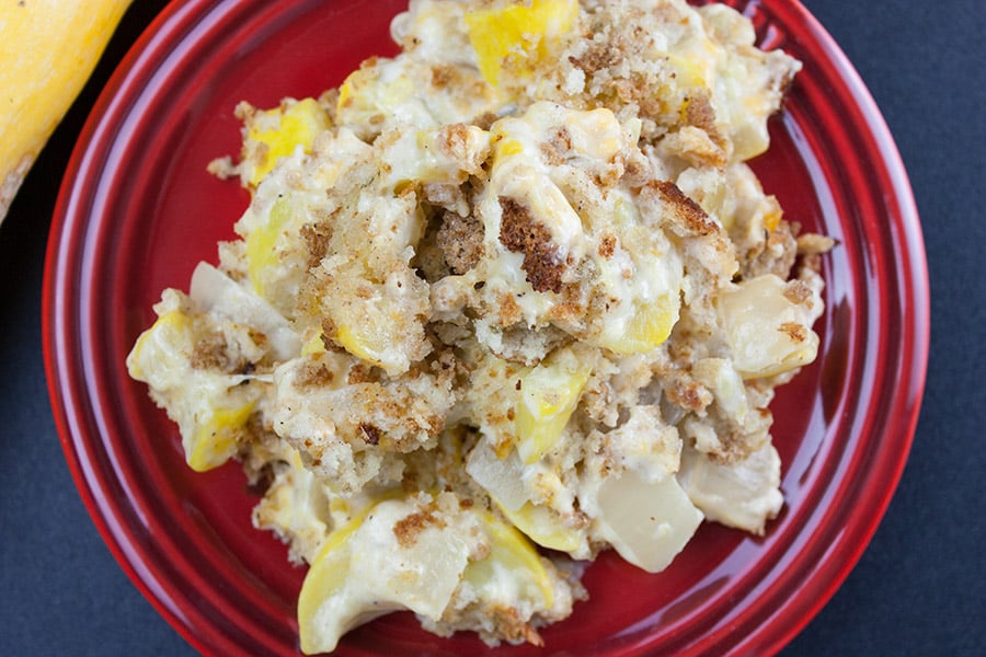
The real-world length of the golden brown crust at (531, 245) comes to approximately two centimetres.
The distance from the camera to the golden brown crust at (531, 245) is twenty-seven centimetres.
